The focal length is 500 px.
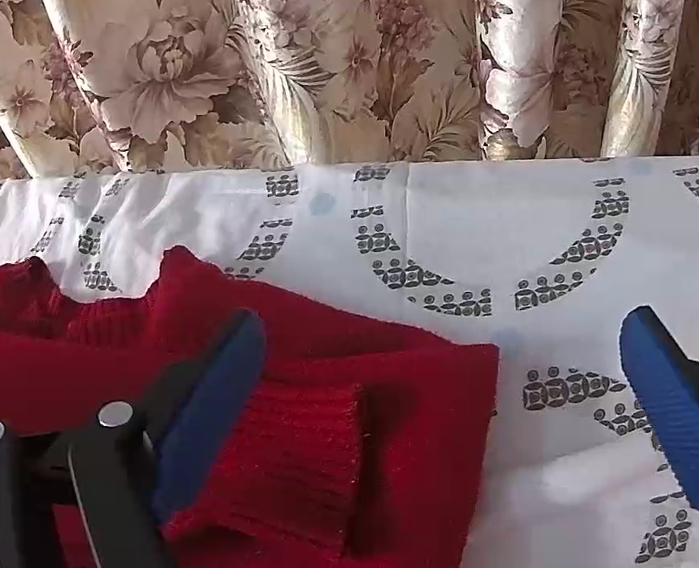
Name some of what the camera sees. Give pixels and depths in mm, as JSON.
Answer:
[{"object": "white patterned sheet", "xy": [676, 246], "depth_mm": 225}]

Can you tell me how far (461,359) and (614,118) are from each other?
0.314 m

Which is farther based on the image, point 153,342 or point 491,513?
point 153,342

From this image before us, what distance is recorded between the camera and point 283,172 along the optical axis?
329 mm

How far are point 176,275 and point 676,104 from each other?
1.447ft

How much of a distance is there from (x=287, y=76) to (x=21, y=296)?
0.275 meters

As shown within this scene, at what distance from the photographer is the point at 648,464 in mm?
172

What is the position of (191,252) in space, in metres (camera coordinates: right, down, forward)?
(-0.091, -0.015, 0.275)

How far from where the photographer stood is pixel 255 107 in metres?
0.548

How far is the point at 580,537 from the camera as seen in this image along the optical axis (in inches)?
6.53

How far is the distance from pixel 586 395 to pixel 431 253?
11.2 cm

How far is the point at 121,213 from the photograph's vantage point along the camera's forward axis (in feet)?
1.081

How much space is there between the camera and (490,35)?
1.096 feet

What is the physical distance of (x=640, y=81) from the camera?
1.068 feet

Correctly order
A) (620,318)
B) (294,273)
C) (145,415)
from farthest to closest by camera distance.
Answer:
(294,273)
(620,318)
(145,415)

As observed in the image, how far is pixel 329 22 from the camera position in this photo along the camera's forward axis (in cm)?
35.4

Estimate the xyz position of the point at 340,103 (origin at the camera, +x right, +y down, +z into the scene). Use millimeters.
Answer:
(-10, -157, 415)
